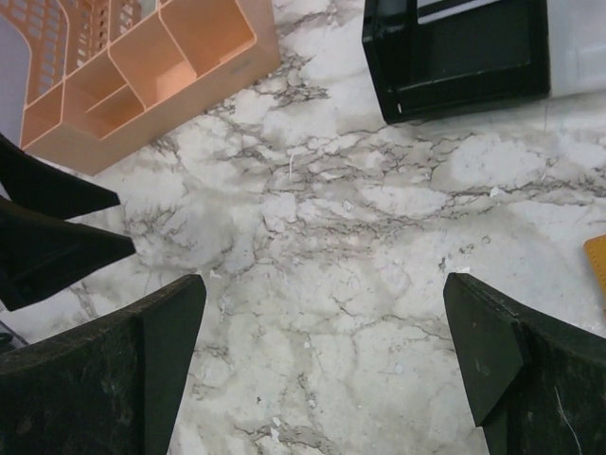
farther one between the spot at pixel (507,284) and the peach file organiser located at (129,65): The peach file organiser located at (129,65)
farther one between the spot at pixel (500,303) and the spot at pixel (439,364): The spot at pixel (439,364)
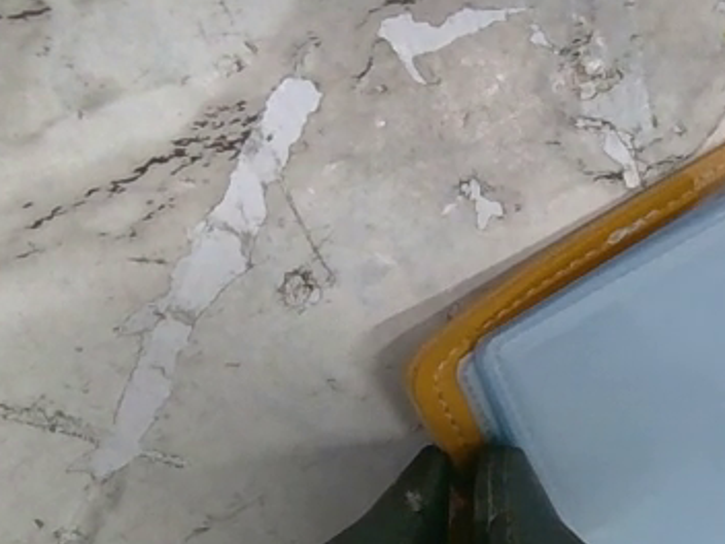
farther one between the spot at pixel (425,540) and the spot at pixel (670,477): The spot at pixel (670,477)
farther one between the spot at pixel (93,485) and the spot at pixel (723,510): The spot at pixel (723,510)
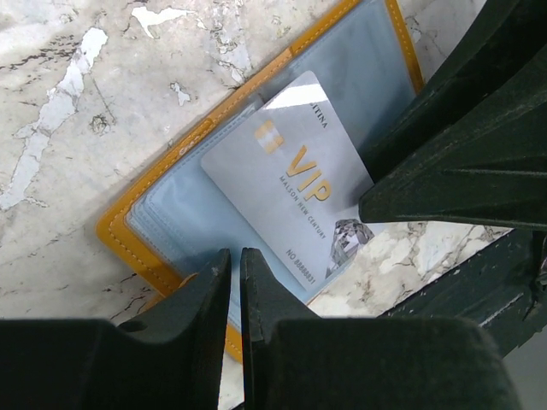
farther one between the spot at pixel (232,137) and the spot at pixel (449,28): The spot at pixel (449,28)
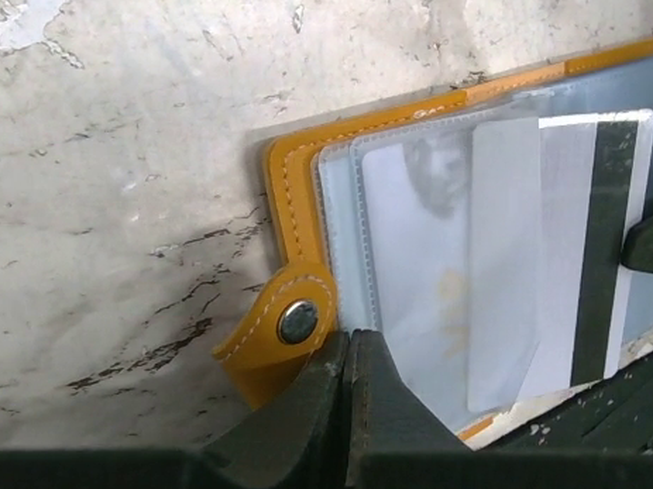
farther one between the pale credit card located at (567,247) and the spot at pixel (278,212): The pale credit card located at (567,247)
